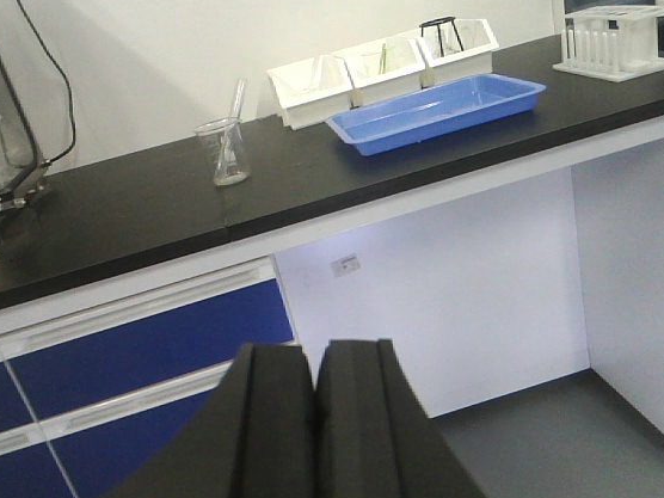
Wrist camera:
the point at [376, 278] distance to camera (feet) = 4
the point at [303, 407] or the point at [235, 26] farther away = point at [235, 26]
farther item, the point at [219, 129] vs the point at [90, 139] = point at [90, 139]
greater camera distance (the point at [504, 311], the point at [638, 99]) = point at [504, 311]
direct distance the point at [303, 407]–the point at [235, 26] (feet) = 5
